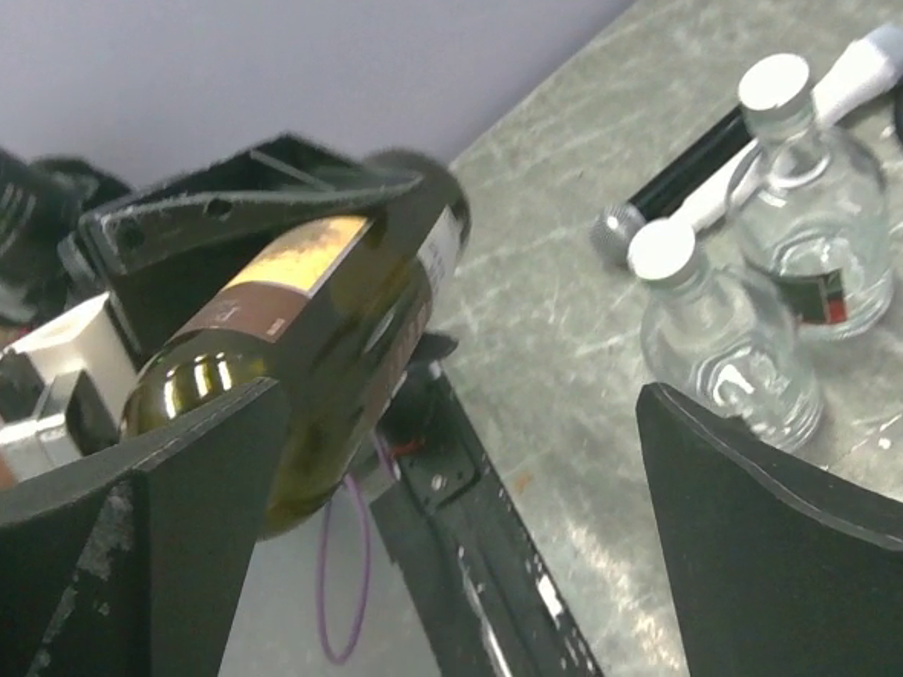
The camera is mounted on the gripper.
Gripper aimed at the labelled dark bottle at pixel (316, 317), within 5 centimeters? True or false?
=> False.
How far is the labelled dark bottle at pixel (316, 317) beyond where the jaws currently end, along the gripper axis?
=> Approximately 5.9 centimeters.
